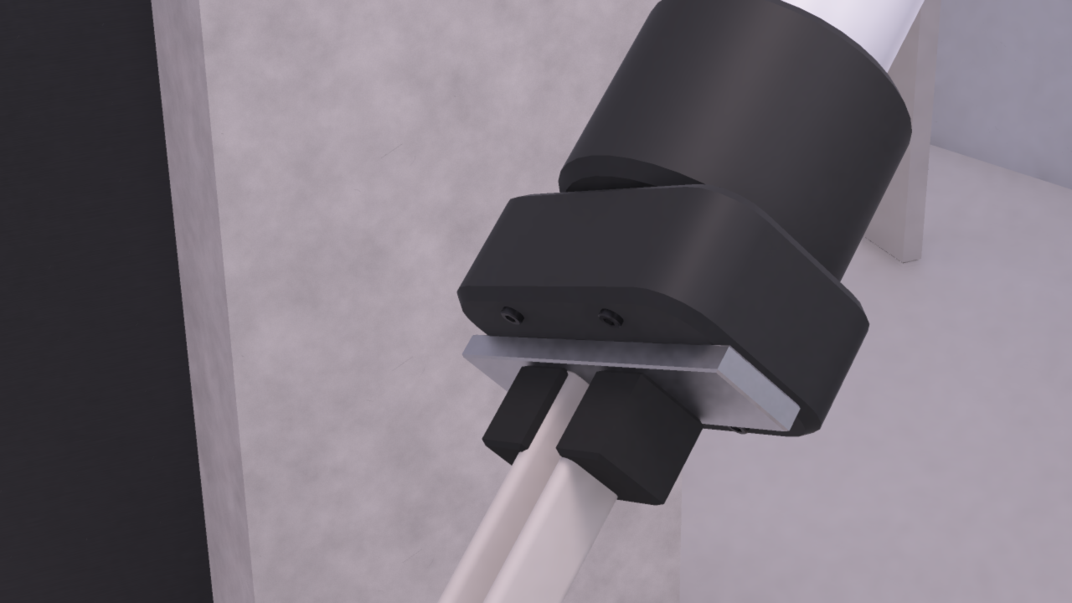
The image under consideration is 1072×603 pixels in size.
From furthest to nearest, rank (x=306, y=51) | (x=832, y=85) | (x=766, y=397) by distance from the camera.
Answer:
(x=306, y=51) > (x=832, y=85) > (x=766, y=397)

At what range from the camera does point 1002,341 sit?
303.3 centimetres

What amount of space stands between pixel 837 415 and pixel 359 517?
1.117 m

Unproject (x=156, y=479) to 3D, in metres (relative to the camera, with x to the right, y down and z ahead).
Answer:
(-0.424, 0.199, 2.201)

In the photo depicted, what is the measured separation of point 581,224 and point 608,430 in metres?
0.045

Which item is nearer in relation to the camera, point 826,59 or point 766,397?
point 766,397

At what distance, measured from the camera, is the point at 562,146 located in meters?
1.816

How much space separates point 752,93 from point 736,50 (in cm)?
1.0

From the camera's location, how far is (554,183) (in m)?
1.828

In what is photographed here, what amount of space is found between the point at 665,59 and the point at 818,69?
1.24 inches

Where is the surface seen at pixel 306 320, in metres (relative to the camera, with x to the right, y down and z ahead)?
(-0.208, 0.017, 1.780)

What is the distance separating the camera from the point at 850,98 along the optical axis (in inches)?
15.74

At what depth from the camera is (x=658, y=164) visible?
0.390m

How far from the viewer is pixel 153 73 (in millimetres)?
2013

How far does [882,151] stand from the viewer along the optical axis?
408 millimetres

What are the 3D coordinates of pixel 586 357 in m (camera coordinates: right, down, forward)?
(0.010, 0.011, 0.399)

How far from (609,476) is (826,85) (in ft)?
0.297

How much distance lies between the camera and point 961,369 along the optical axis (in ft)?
9.680

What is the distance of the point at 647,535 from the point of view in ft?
6.704

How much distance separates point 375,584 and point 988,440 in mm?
1149

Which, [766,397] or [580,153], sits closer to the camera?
[766,397]

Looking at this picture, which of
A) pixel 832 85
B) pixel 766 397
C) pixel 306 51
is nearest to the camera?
pixel 766 397
